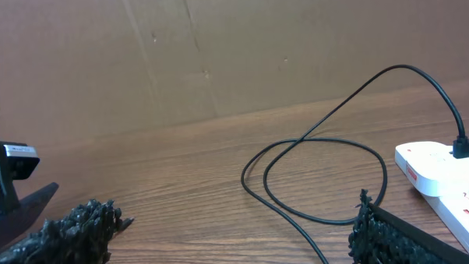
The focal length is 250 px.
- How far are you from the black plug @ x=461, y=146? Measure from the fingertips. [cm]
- 28.1 centimeters
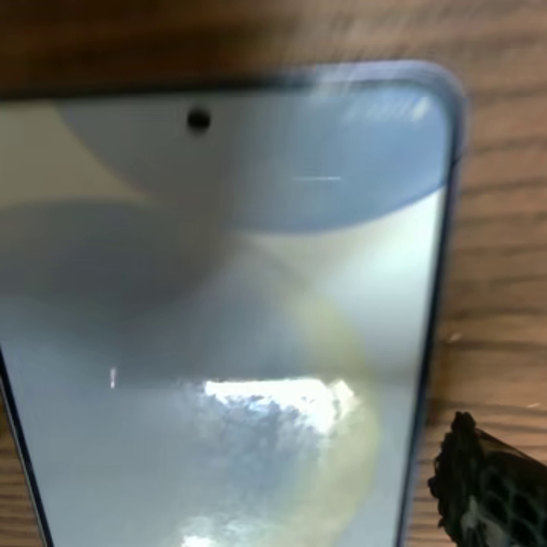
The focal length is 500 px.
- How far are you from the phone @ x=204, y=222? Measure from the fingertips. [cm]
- 4.4 centimeters
